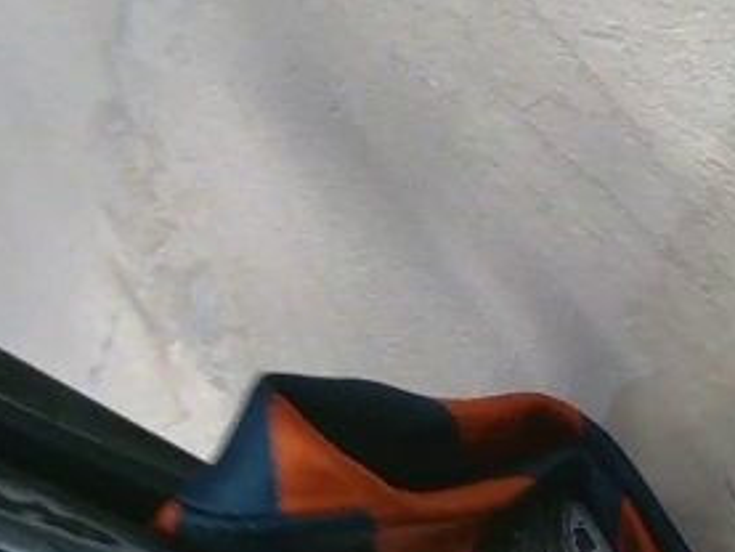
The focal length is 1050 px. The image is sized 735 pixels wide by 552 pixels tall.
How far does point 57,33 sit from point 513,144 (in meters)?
0.17

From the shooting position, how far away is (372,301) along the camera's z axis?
18.7 cm

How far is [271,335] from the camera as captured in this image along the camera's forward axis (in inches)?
8.41

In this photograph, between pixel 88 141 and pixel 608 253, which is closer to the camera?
pixel 608 253

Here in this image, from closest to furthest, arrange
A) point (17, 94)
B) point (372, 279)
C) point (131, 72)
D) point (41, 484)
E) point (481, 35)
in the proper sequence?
point (41, 484) < point (481, 35) < point (372, 279) < point (131, 72) < point (17, 94)

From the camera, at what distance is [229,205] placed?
0.22 metres

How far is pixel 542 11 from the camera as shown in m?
0.15

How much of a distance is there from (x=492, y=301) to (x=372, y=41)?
0.168ft

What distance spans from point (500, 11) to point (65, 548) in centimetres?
10.1

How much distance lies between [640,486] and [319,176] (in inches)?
3.48

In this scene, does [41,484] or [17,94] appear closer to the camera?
[41,484]

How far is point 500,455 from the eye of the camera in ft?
0.41

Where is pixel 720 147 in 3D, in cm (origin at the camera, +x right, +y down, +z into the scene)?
(4.4, -1.6, 12.8)

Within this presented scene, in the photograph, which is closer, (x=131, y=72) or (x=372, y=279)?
(x=372, y=279)

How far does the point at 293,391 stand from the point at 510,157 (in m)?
0.07

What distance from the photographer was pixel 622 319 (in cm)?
14.1

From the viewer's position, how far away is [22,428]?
0.10m

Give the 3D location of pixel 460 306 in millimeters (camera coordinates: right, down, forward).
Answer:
(15, 5, 168)

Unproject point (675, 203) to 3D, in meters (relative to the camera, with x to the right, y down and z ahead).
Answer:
(0.040, -0.010, 0.134)

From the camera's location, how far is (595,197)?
0.475ft

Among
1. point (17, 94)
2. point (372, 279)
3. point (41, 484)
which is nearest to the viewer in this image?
point (41, 484)

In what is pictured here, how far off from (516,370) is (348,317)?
44mm

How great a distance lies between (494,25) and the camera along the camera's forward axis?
16.0 centimetres
